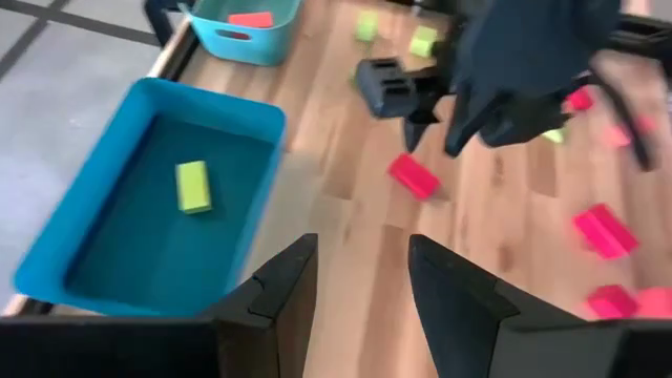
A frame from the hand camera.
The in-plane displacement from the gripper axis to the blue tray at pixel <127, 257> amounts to 24.4 centimeters to the left and 14.0 centimeters down.
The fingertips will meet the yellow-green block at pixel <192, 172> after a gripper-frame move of 18.4 centimeters to the left, 6.0 centimeters down and 29.0 centimeters forward.
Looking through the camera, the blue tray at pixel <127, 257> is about 37.4 centimeters away.
